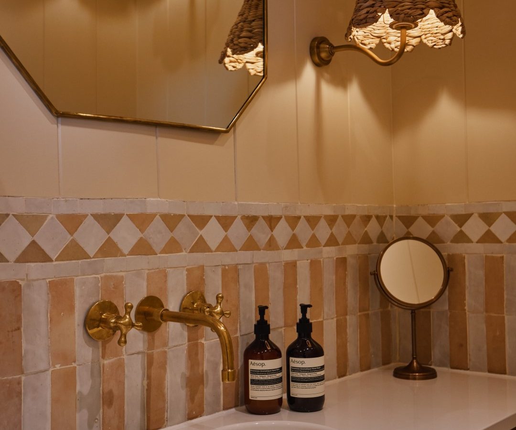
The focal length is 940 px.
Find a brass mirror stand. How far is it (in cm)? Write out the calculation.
Position in the image: (413, 363)
Opposite edges: (412, 309), (415, 380)
Apparent size = sqrt((415 - 412)^2 + (380 - 309)^2) = 71 px
Physical size ≈ 15.8 cm
Depth = focal length * physical size / apparent size = 940 * 15.8 / 71 = 209.2 cm
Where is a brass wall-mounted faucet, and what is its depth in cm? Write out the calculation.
Position in the image: (160, 315)
Opposite edges: (88, 313), (227, 329)
Apparent size = sqrt((227 - 88)^2 + (329 - 313)^2) = 140 px
Physical size ≈ 24.4 cm
Depth = focal length * physical size / apparent size = 940 * 24.4 / 140 = 163.8 cm
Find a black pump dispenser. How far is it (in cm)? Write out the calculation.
Position in the image: (305, 369)
Opposite edges: (303, 303), (306, 411)
Apparent size = sqrt((306 - 303)^2 + (411 - 303)^2) = 108 px
Physical size ≈ 20.8 cm
Depth = focal length * physical size / apparent size = 940 * 20.8 / 108 = 181.0 cm
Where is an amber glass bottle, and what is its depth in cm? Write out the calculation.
Position in the image: (263, 371)
Opposite edges: (261, 306), (264, 414)
Apparent size = sqrt((264 - 261)^2 + (414 - 306)^2) = 108 px
Physical size ≈ 20.6 cm
Depth = focal length * physical size / apparent size = 940 * 20.6 / 108 = 179.3 cm
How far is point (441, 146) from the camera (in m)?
2.197
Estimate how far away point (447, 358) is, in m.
2.170
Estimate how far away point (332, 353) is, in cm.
206.1
